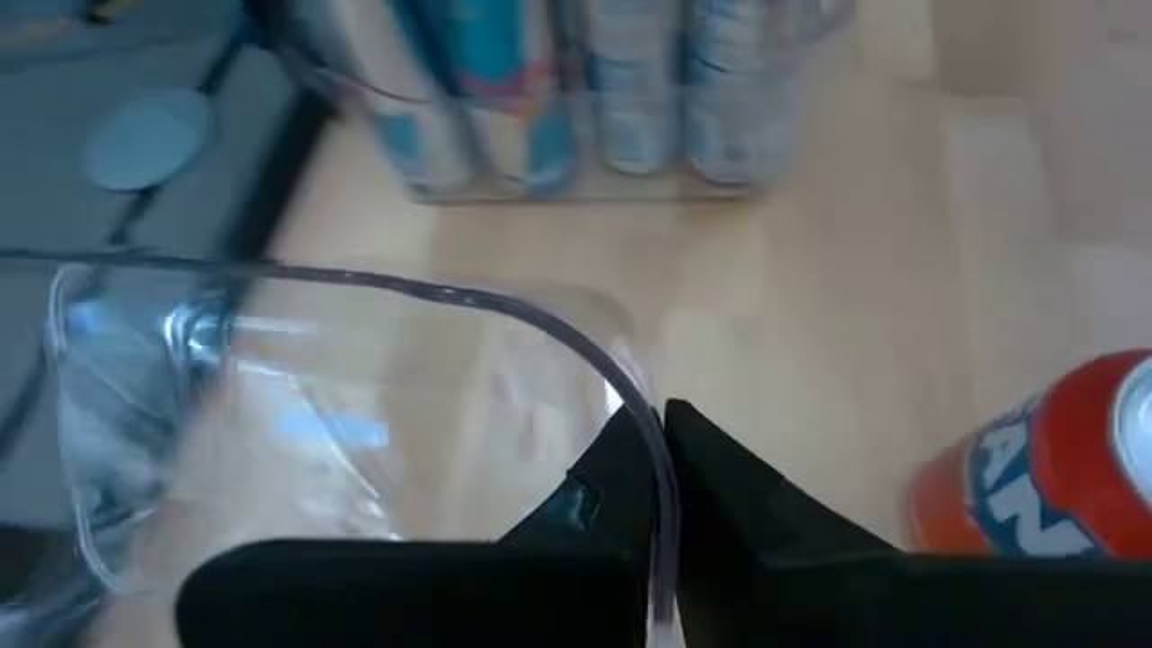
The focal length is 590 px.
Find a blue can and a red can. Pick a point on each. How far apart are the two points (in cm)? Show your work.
Blue can: at (497, 29), depth ~ 24.1 cm
Red can: at (1037, 488), depth ~ 15.1 cm
Difference in the image plane ~ 22.7 cm
Depth difference = 24.1 - 15.1 = 9.0 cm
Total distance = sqrt(difference in the image plane**2 + depth difference**2) = sqrt(22.7**2 + 9.0**2) = 24.4 cm
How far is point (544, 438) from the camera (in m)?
0.28
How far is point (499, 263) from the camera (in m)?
0.33
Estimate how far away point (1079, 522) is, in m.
0.14
